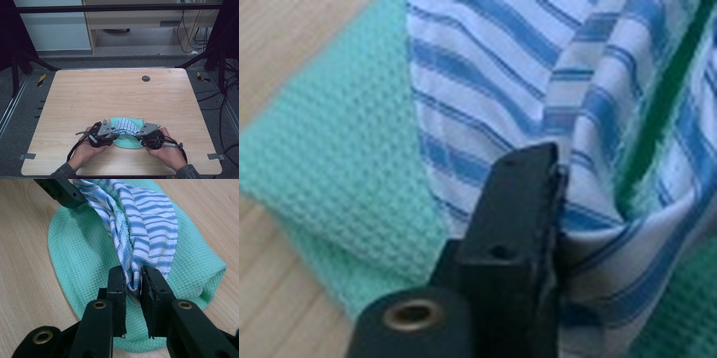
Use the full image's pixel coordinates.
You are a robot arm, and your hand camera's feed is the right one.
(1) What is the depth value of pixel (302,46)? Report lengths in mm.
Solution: 187
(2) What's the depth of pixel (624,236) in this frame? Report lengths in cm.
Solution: 8.9
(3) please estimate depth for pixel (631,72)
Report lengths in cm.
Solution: 9.5
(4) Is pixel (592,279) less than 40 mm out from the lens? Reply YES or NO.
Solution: NO.
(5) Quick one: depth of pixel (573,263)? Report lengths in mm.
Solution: 91
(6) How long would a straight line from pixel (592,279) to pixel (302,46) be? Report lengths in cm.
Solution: 12.2
